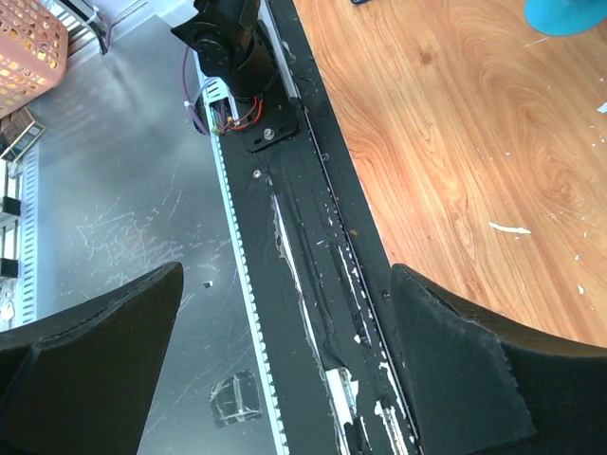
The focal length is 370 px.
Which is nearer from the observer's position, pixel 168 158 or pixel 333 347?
pixel 333 347

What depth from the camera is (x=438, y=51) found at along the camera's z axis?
1.323 feet

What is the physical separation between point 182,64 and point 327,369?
47.7 centimetres

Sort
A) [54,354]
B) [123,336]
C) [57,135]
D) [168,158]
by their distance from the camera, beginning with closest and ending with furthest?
[54,354], [123,336], [168,158], [57,135]

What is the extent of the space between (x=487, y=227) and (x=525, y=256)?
0.129ft

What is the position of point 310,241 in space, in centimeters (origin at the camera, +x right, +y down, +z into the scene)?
(1.1, 1.7, 39.8)

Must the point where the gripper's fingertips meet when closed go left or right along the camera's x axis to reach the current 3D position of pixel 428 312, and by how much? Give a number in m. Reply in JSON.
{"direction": "right", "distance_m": 0.043}

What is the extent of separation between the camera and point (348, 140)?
0.415 metres

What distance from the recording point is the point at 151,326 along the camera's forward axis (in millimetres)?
118

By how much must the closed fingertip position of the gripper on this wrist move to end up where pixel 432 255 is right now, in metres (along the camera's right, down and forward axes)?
(0.131, 0.009, 0.198)

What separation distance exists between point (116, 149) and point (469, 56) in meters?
0.498

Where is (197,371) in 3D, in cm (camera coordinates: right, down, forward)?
(-11.3, 16.0, 40.3)

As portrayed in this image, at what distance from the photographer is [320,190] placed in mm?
411

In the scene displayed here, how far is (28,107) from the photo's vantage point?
68.8cm

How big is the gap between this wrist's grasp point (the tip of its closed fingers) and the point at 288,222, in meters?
0.265

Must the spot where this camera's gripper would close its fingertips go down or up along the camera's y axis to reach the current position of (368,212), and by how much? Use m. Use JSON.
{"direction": "up", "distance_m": 0.032}

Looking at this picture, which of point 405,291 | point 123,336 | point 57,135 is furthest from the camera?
point 57,135

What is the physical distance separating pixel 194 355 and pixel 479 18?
19.05 inches

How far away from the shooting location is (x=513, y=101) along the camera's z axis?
0.357 metres

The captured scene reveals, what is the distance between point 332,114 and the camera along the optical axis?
438 millimetres

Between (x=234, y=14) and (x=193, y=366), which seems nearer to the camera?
(x=234, y=14)

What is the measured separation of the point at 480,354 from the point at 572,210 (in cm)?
31.0

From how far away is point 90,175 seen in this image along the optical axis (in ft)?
1.856

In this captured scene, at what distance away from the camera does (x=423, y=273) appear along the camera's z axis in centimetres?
34.6

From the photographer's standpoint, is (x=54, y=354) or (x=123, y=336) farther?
(x=123, y=336)

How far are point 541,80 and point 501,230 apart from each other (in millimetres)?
156

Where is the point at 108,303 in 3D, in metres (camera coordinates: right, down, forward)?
(-0.051, 0.021, 0.098)
